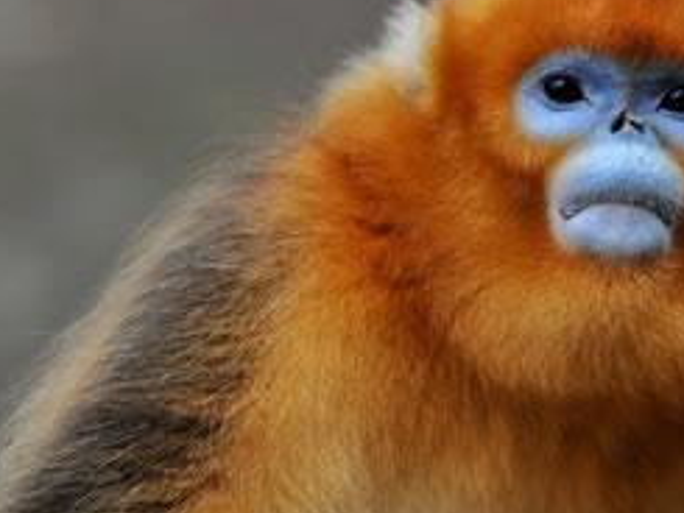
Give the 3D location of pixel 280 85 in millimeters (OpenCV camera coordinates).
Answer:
(-273, -766, 11508)

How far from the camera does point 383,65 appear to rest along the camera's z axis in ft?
16.9

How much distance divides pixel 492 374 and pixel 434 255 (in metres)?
0.25

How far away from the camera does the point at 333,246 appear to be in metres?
4.89

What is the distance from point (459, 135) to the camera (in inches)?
193

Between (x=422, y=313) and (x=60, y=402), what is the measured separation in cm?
74

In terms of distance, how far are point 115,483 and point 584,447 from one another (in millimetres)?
931

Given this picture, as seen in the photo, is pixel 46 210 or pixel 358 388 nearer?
pixel 358 388

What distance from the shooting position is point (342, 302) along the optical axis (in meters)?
4.84

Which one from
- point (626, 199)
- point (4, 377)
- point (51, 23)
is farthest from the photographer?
point (51, 23)

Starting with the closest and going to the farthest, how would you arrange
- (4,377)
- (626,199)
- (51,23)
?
1. (626,199)
2. (4,377)
3. (51,23)

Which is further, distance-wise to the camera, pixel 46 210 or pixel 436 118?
pixel 46 210

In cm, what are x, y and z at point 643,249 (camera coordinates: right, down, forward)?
(55, -1, 471)

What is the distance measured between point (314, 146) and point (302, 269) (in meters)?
0.30

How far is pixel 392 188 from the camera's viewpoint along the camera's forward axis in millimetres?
4926

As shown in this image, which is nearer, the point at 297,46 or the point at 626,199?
the point at 626,199

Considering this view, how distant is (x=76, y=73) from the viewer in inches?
466

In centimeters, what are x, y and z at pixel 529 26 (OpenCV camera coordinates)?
(36, -44, 489)

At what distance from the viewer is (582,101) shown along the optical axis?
4.85m

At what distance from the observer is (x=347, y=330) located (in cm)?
483

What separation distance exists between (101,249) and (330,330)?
19.9 ft

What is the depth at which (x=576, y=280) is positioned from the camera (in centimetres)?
477

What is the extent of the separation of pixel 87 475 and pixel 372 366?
0.57m
